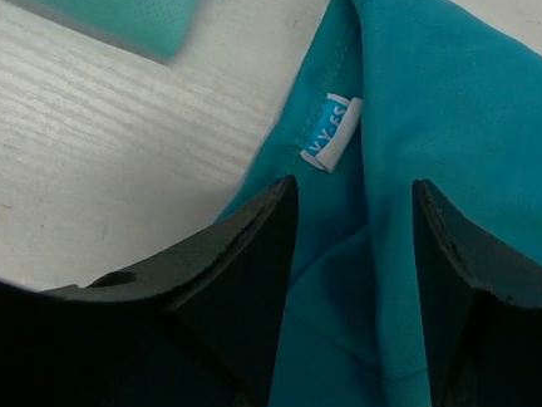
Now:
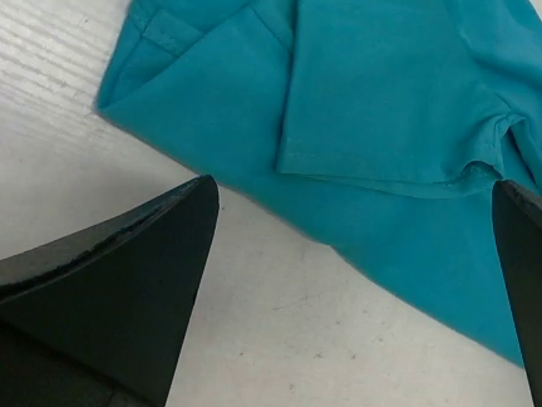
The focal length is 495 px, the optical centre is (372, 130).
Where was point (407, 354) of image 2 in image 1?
out of view
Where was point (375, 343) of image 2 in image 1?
out of view
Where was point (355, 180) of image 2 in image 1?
out of view
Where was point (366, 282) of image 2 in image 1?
out of view
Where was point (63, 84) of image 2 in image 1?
out of view
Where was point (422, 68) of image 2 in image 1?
out of view
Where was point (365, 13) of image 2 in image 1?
hidden
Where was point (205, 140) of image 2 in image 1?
out of view
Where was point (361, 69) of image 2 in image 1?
hidden
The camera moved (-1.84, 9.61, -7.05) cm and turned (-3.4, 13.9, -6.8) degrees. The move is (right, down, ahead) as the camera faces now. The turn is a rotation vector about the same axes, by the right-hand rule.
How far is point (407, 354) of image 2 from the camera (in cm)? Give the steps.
Match in image 1: out of view, so can't triangulate
Depth by eye ≈ 30.2 cm
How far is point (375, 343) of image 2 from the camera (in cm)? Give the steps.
Match in image 1: out of view, so can't triangulate
Depth by eye ≈ 28.6 cm
